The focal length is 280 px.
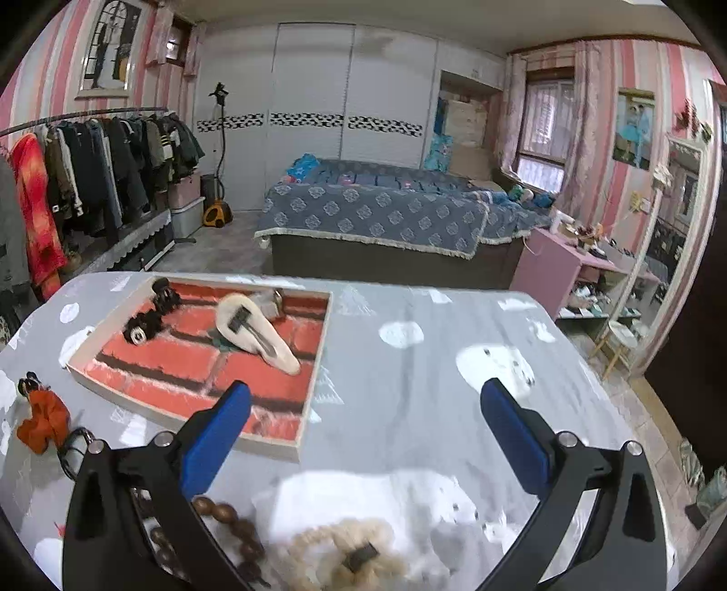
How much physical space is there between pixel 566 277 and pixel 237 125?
3611 millimetres

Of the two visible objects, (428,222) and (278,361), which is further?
(428,222)

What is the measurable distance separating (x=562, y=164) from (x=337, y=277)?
251.3 cm

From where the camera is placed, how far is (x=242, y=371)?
0.953 ft

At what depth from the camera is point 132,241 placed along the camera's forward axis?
5.037 feet

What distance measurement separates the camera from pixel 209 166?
2858 mm

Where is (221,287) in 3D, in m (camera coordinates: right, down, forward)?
(-0.222, -0.017, 0.396)

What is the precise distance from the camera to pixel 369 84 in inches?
101.84

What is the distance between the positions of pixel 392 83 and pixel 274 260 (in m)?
2.676

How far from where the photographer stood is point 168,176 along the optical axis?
1.677 m

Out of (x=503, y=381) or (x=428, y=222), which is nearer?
(x=503, y=381)

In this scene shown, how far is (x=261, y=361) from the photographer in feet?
1.012

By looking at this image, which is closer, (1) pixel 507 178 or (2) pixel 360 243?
(2) pixel 360 243

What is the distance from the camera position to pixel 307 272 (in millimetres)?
1650

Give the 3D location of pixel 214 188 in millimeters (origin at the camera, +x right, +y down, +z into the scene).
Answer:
(-1715, -1252, 2701)

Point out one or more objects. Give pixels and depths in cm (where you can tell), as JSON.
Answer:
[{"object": "brown bead bracelet", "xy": [232, 528]}, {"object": "fluffy cream clip", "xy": [355, 555]}, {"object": "pink side table", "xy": [559, 268], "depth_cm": 136.7}]

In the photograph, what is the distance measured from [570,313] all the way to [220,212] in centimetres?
335.2

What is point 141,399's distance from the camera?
0.224 m
